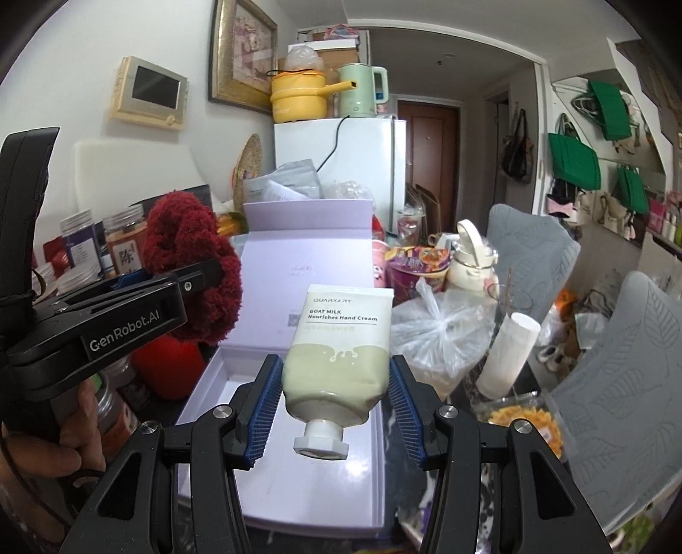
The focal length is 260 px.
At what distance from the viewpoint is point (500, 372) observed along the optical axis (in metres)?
0.295

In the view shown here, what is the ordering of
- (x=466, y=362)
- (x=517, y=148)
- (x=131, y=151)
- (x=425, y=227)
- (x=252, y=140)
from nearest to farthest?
(x=466, y=362) → (x=131, y=151) → (x=252, y=140) → (x=425, y=227) → (x=517, y=148)

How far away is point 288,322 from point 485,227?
313.4 centimetres

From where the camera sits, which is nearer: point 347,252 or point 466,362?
point 466,362

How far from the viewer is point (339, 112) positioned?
876 mm

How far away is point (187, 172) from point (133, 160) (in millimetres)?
184

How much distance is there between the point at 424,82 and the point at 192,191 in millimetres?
3142

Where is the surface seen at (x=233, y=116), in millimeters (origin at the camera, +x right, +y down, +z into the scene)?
(-355, -608, 716)

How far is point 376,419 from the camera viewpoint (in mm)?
267

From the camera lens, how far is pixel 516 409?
25.9 centimetres

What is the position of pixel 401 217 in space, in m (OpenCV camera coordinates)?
(0.202, -0.227, 0.770)

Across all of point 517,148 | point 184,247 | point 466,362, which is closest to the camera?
point 184,247

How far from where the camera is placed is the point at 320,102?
82.1cm

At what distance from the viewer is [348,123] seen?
0.839 metres

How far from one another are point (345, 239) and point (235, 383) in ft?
0.962

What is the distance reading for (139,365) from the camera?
0.898 ft

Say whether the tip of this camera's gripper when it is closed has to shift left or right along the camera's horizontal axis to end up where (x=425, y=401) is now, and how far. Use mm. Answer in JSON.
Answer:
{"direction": "right", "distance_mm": 30}

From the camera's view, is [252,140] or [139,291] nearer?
[139,291]

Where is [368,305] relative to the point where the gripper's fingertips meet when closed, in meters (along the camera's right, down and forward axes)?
(0.017, -0.029, 0.013)

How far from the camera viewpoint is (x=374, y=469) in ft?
0.778

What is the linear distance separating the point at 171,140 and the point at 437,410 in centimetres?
72.3

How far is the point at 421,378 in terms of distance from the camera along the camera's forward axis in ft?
0.926

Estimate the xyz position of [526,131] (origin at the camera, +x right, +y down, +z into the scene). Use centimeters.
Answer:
(151.5, -127.3, 137.8)

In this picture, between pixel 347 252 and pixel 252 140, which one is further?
pixel 252 140

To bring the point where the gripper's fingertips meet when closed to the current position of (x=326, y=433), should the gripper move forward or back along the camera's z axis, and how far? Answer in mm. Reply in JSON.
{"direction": "back", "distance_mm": 37}

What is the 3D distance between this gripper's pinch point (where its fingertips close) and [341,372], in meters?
0.021

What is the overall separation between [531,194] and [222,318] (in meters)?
2.093
